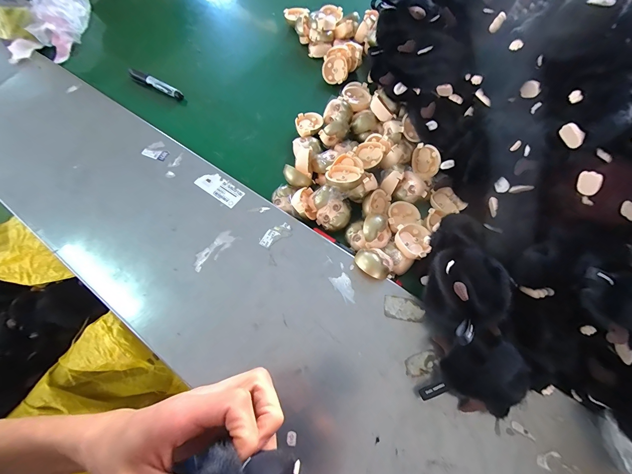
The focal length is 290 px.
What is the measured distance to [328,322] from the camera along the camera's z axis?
346 millimetres

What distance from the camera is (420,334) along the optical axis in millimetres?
337

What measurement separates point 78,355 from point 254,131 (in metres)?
0.493

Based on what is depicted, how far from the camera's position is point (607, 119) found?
11.36 inches

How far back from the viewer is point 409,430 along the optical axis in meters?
0.301

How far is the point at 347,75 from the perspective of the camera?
21.17 inches

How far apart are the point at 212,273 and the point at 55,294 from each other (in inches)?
13.97

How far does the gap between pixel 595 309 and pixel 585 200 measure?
13.0 centimetres

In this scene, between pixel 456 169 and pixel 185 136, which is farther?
pixel 185 136

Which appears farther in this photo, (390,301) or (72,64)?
(72,64)

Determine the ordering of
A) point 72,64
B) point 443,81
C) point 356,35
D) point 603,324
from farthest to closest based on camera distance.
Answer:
point 72,64 > point 356,35 > point 443,81 > point 603,324

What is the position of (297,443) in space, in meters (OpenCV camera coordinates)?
(-0.020, 0.216, 0.302)

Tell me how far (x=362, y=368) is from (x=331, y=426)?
0.067 m

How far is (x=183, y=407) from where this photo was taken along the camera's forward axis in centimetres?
18.9

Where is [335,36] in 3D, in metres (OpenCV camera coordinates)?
(0.038, -0.393, 0.564)

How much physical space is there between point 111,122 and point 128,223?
0.227 m

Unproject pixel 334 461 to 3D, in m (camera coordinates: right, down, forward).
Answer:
(0.019, 0.229, 0.294)

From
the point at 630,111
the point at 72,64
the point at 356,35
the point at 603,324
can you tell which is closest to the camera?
the point at 603,324

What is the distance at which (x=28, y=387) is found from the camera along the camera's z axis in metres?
0.485

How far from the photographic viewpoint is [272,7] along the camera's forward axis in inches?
45.06

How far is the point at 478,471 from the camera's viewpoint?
0.282m

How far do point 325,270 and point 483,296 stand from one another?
178mm

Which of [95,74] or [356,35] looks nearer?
[356,35]
